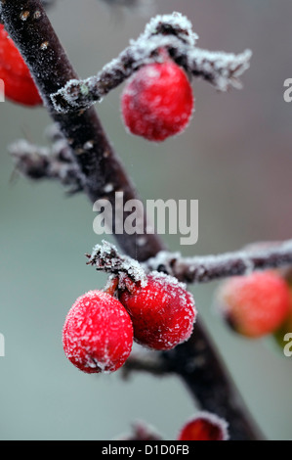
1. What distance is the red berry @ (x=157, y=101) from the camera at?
Around 4.5 inches
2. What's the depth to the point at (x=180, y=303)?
Around 4.2 inches
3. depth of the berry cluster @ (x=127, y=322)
Around 3.9 inches
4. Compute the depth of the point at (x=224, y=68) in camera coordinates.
Around 4.5 inches
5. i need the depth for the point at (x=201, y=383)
Around 5.9 inches
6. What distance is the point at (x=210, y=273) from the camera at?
Around 5.1 inches
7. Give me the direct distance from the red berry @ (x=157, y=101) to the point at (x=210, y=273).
Around 1.3 inches
